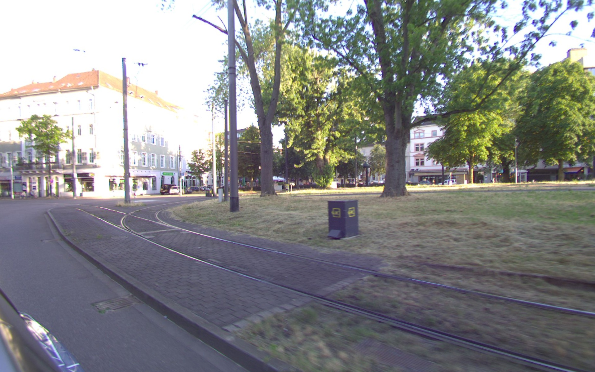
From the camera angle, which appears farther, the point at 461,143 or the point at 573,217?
the point at 461,143

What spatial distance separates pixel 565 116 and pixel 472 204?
37.9 meters

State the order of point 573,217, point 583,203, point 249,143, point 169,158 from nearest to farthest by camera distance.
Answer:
point 573,217
point 583,203
point 249,143
point 169,158

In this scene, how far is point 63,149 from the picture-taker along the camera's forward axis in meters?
50.8

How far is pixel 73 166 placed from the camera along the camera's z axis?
4532cm

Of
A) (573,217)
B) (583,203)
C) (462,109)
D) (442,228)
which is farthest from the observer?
(462,109)

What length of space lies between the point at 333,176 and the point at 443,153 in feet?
46.3

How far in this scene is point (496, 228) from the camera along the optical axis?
667 cm

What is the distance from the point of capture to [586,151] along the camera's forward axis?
35.7 meters

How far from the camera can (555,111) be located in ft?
118

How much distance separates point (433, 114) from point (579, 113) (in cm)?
3418

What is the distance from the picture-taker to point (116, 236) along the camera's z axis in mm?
9481

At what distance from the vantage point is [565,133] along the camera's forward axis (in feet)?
115

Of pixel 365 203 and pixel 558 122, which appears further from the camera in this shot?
pixel 558 122

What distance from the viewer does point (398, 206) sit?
11513 millimetres

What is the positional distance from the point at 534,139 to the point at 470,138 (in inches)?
535

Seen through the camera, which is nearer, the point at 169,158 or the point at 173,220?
the point at 173,220

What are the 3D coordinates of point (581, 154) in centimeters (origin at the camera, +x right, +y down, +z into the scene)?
(3700, -376, 3958)

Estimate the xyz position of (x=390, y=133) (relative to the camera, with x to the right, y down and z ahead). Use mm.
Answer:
(4406, -2246, 13938)

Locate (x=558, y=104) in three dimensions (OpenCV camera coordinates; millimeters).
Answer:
(31189, -9170, 36278)

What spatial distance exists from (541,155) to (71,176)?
66.7 meters

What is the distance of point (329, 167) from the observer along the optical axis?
1571 inches

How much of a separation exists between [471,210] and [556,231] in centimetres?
334
